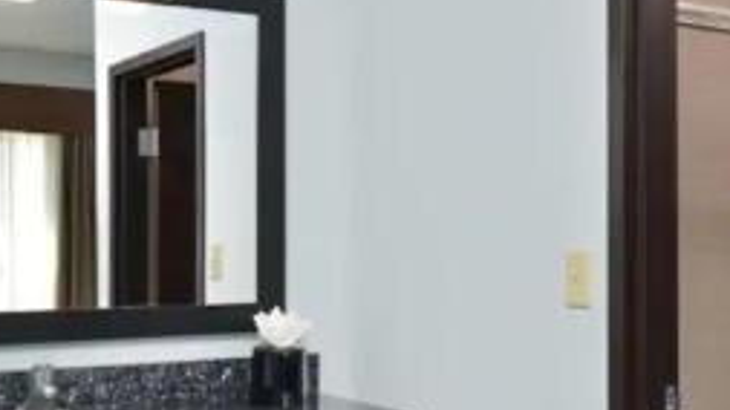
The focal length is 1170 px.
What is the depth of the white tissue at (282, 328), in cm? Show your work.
Opposite edges: (253, 325), (311, 325)
True size ≈ 13.0 cm
Size in the image = 311 − 253 = 58 px
Distance = focal length × true size ÷ size in the image = 1170 × 13.0 ÷ 58 = 262.2 cm
